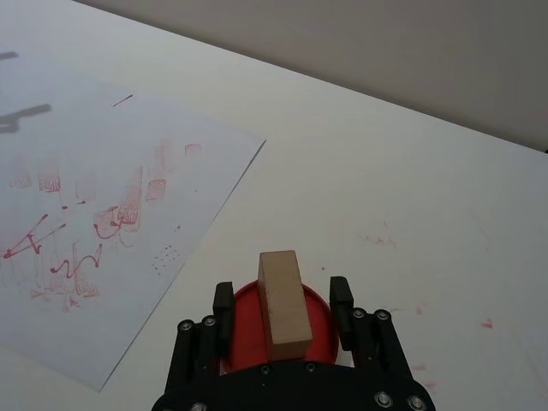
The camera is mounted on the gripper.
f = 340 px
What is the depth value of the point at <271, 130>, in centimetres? 29.4 cm.
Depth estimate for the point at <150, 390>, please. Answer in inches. 6.4 in.
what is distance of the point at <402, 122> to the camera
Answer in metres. 0.326 m.
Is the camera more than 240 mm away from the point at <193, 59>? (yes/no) Yes.
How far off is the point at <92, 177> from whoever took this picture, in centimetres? 23.7 cm.
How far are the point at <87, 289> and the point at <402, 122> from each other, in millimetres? 297 mm.
